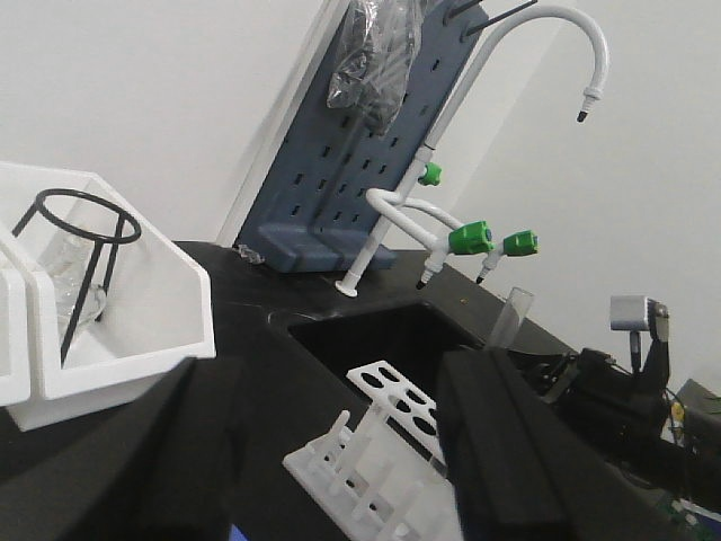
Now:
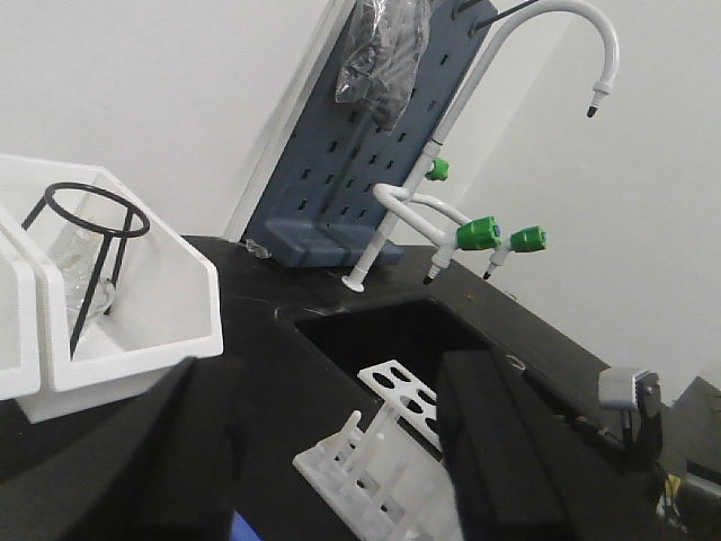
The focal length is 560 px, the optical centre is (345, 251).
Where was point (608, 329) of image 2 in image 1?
[601, 332]
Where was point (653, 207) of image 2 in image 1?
[644, 211]
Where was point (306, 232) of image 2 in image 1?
[300, 237]
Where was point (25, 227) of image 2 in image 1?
[15, 234]
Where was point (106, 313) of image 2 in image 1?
[97, 320]
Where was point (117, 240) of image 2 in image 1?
[109, 246]
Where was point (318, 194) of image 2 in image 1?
[311, 199]
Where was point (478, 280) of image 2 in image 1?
[471, 284]
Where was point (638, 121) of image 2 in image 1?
[628, 125]
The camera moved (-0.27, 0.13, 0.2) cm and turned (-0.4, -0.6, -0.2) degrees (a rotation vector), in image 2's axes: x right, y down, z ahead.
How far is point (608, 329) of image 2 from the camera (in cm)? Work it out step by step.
In image 1: (601, 332)
Lens distortion: small
Corrected for the turn = (601, 332) rotated by (0.4, 0.6, 0.2) degrees = (608, 329)
Disparity in x = 608 − 608 = 0 px, too small to triangulate
Depth by eye ≈ 136.7 cm
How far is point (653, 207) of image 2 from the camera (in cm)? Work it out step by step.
In image 1: (644, 211)
Lens distortion: small
Corrected for the turn = (644, 211) rotated by (0.4, 0.6, 0.2) degrees = (652, 208)
Disparity in x = 652 − 653 = -1 px, too small to triangulate
Depth by eye ≈ 130.8 cm
